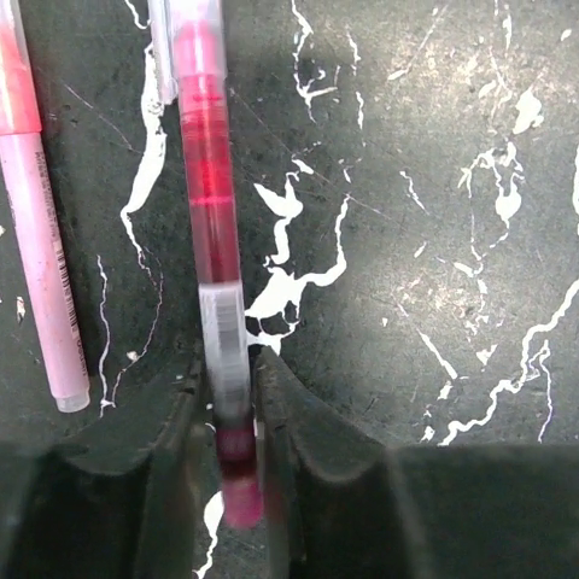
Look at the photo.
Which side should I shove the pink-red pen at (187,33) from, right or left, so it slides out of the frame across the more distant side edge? left
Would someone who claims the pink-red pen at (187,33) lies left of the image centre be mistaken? no
